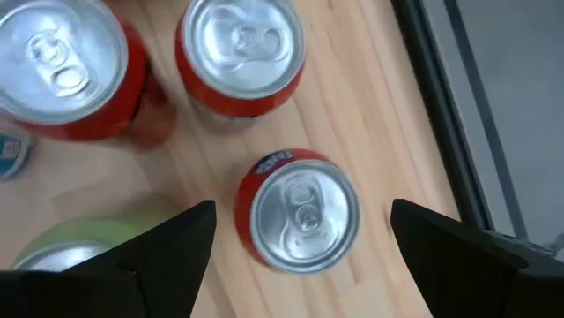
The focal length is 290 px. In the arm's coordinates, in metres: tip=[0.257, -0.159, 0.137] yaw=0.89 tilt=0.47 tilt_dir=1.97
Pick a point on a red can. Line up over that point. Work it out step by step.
Red can: pixel (298, 210)
Going straight down, the gripper lands at: (293, 204)
Error right in the picture: about 0.002 m
Error up in the picture: about -0.002 m
Picture right, in the arm's axes = (cos(yaw), sin(yaw)) = (cos(0.89), sin(0.89)) = (0.629, 0.777)
Picture up, in the arm's axes = (-sin(yaw), cos(yaw)) = (-0.777, 0.629)
Move = error right * picture right + error up * picture up = 0.002 * (0.629, 0.777) + (-0.002) * (-0.777, 0.629) = (0.003, 0.000) m
New position = tip + move = (0.257, -0.159) + (0.003, 0.000) = (0.260, -0.159) m
Length of the move = sqrt(0.003^2 + 0.000^2) = 0.003 m
Lined up before moving (within 0.02 m)? 0.003 < 0.02, so yes
